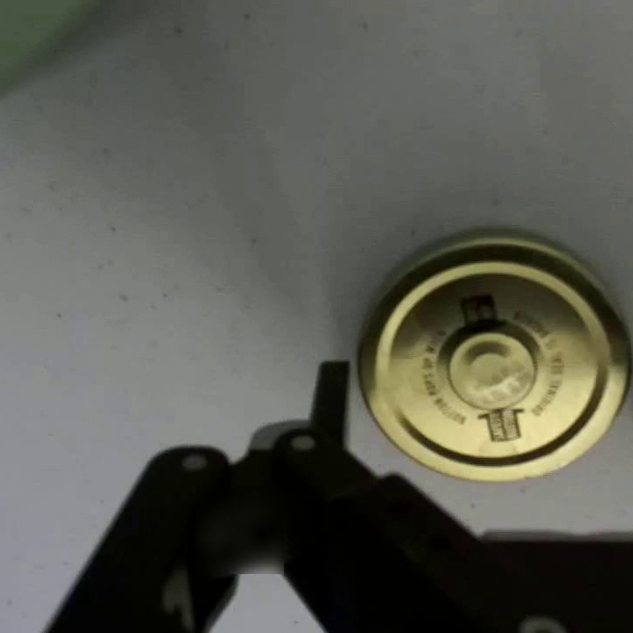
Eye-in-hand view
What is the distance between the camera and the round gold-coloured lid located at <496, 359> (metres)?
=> 0.154 metres
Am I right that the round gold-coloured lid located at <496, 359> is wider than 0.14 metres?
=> no
